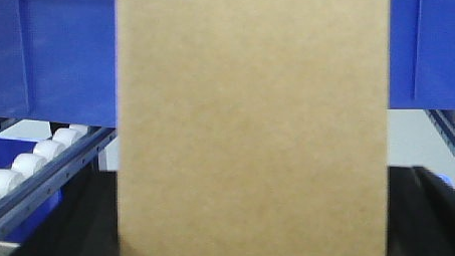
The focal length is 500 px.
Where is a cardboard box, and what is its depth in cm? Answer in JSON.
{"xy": [254, 81], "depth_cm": 8.1}
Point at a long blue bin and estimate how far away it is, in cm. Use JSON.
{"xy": [24, 41], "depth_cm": 55.8}
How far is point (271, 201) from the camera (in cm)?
8.5
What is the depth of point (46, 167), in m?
0.48
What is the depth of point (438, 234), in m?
0.08
